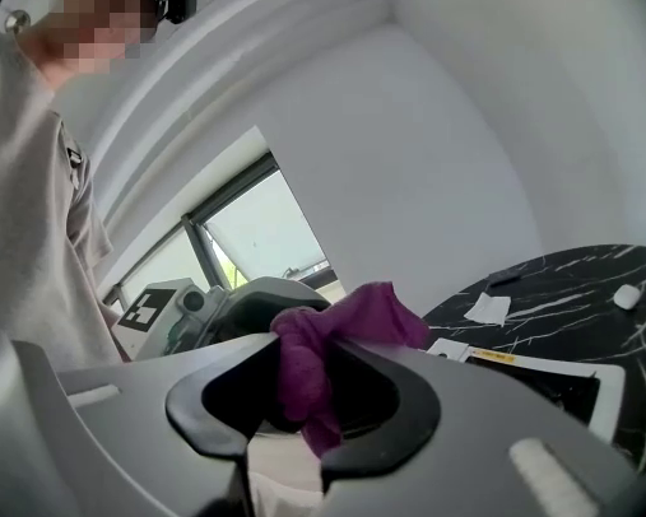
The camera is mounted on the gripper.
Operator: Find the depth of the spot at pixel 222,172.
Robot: From the viewpoint of this photo, the spot at pixel 222,172 is 46.5 inches away.
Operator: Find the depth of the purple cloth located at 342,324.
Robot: From the viewpoint of this photo, the purple cloth located at 342,324 is 4.3 inches away.
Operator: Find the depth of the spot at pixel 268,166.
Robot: From the viewpoint of this photo, the spot at pixel 268,166 is 50.4 inches away.
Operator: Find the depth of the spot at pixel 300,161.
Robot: From the viewpoint of this photo, the spot at pixel 300,161 is 35.7 inches away.
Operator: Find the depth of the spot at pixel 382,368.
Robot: From the viewpoint of this photo, the spot at pixel 382,368 is 2.8 inches away.
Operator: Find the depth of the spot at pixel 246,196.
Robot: From the viewpoint of this photo, the spot at pixel 246,196 is 57.7 inches away.
